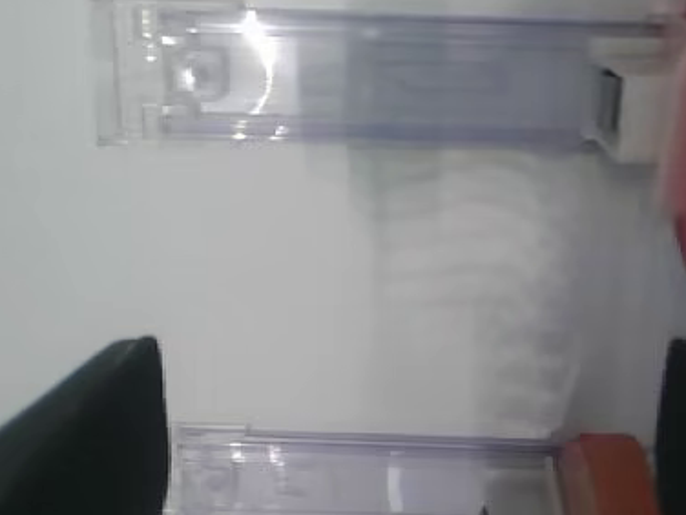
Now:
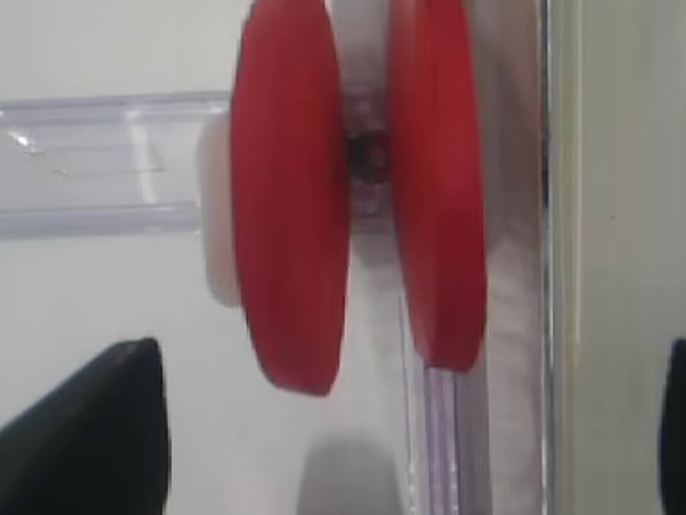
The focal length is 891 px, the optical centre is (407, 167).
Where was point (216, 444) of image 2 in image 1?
[508, 344]
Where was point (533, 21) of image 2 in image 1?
out of view
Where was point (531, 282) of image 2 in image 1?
out of view
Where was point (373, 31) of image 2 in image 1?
out of view
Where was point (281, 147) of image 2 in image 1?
out of view
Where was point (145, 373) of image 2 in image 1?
on the gripper
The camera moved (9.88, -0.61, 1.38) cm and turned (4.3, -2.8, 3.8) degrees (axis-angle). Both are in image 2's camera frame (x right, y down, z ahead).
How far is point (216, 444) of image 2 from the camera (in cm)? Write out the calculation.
Same point in image 1: (508, 344)
Lens distortion: small
Without the rotation = (508, 344) rotated by (-4.3, 2.8, -3.8) degrees = (569, 407)
Parallax in x = 569 - 216 = 353 px
Pixels from centre = 569 - 407 = 162 px
Depth = (focal length * move right - pixels from centre * move ahead) / parallax = (891 * 9.88 - 162 * 1.38) / 353 = (8803.08 - 223.56) / 353 = 8579.52 / 353 = 24.3 cm
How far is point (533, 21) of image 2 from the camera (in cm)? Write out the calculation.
Same point in image 1: out of view, so can't triangulate
Depth ~ 21.2 cm
